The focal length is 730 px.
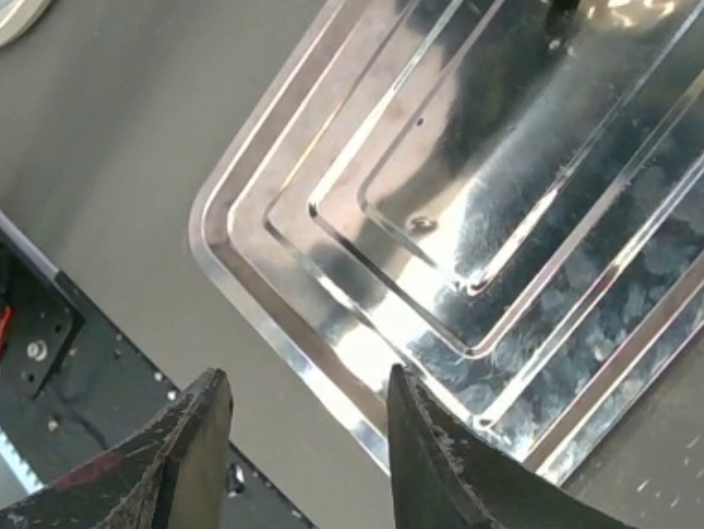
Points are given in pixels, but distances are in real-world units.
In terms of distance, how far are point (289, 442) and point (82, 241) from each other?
0.22 m

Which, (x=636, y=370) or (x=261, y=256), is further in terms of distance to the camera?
(x=261, y=256)

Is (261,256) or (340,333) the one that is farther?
(261,256)

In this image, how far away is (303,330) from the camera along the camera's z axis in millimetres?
386

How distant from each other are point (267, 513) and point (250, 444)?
3.7 cm

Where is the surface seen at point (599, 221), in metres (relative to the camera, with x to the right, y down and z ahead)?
(0.108, -0.019, 0.321)

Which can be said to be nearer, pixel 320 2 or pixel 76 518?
pixel 76 518

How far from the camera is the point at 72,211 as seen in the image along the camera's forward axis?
50.7 cm

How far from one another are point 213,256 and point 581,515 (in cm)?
35.8

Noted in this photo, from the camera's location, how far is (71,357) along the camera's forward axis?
47.5cm

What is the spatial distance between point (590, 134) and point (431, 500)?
0.27 m

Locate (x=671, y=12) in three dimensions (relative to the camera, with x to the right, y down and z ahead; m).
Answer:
(0.140, -0.110, 0.323)

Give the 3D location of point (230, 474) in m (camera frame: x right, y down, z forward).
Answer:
(-0.067, 0.116, 0.394)

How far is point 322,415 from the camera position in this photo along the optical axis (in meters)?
0.37

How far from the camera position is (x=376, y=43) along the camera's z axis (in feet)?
1.31

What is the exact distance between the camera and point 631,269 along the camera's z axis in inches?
12.23

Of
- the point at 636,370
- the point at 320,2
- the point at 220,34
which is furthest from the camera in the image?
the point at 220,34

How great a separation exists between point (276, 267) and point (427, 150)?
0.348 feet

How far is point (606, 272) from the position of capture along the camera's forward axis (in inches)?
12.41

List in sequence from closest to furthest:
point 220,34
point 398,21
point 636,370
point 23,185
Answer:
point 636,370 < point 398,21 < point 220,34 < point 23,185

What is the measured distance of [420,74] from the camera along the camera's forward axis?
15.06 inches

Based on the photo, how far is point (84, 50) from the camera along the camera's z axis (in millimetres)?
534
